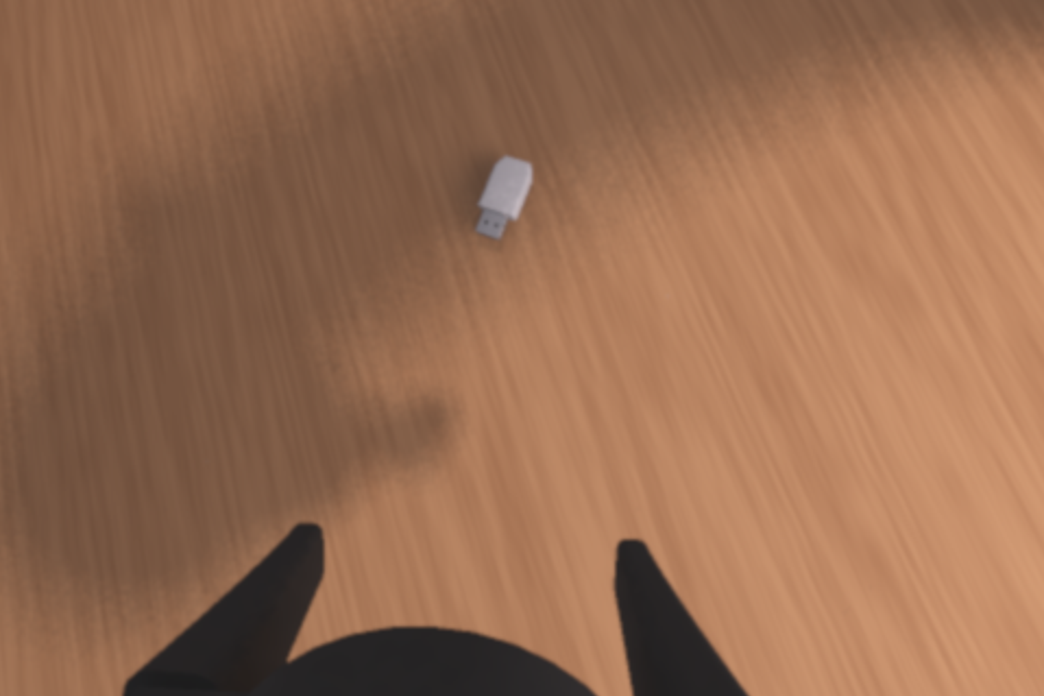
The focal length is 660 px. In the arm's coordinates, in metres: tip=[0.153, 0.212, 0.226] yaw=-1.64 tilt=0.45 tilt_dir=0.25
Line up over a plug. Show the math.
Plug: at (504, 197)
Where the gripper would land: (541, 500)
Gap right in the picture ≈ -0.020 m
Gap up in the picture ≈ 0.135 m
Picture right, in the arm's axes = (cos(yaw), sin(yaw)) = (cos(-1.64), sin(-1.64)) = (-0.069, -0.998)
Picture up, in the arm's axes = (-sin(yaw), cos(yaw)) = (0.998, -0.069)
Move = gap right × picture right + gap up × picture up = -0.020 × (-0.069, -0.998) + 0.135 × (0.998, -0.069) = (0.136, 0.011) m
Target = tip + move = (0.153, 0.212) + (0.136, 0.011) = (0.289, 0.223) m
Length of the move = √(0.136² + 0.011²) = 0.136 m
Lined up already (within 0.02 m)? 0.136 ≥ 0.02, so no
